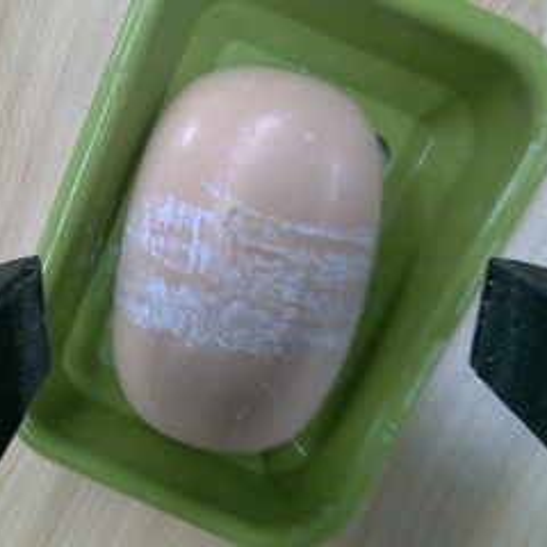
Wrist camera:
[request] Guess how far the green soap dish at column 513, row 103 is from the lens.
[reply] 4.0 inches.
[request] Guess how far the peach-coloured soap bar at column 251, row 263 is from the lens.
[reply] 4.0 inches.
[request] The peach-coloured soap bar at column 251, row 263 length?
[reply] 3.4 inches.
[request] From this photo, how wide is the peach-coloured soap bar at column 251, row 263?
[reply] 2.1 inches.
